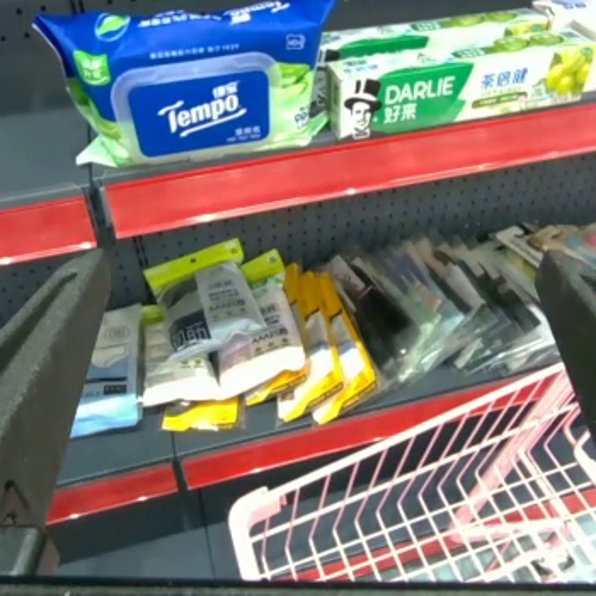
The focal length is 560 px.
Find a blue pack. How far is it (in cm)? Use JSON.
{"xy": [189, 84], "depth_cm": 37.1}
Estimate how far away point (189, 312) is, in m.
0.761
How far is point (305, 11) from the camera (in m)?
0.369
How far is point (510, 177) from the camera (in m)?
0.943
